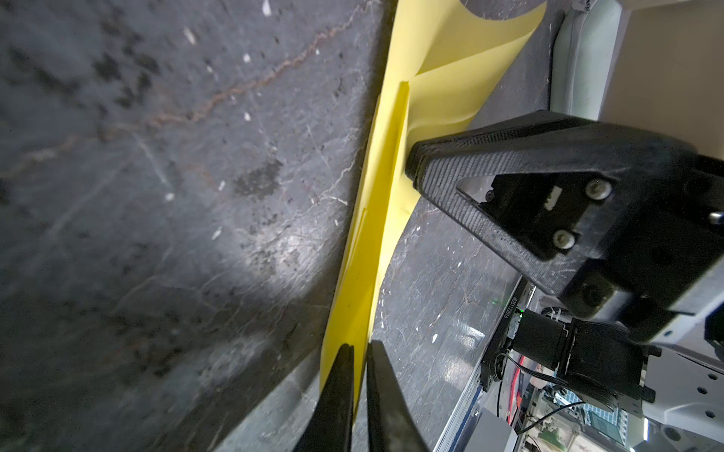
Prompt: distance camera point x=267, y=86
Answer in centimetres. No need to be exact. Tell me briefly.
Response: Around 7 cm.

Prompt: What distance separates point x=120, y=106 from the paper at pixel x=378, y=234? Answer in centimetres. No need to be exact. Tell me briefly.
Response: Around 8 cm, point to point.

Prompt: Point x=621, y=306 is less than 4 cm from camera, true? (Y/N)
Response: N

Prompt: Length of the straight line joining point x=272, y=151 and point x=337, y=191? Answer in centimetres. No need to be exact. Tell me briefly.
Response: Approximately 3 cm.

Prompt: Given 20 cm, is the paper at pixel x=378, y=234 nearer the camera than that? (Y/N)
Response: Y

Prompt: Distance from point x=518, y=348 to point x=621, y=306? Answer in centimetres. No need to be exact. Answer in a sentence.
Response: I'd say 33 cm.

Prompt: Judge whether point x=518, y=348 lies more than 76 cm away from the camera. (Y/N)
Response: N

Prompt: Depth of point x=272, y=151 minus depth of point x=158, y=27? Answer in centimetres. No need to be exact. Tell me briefly.
Response: Approximately 2 cm.

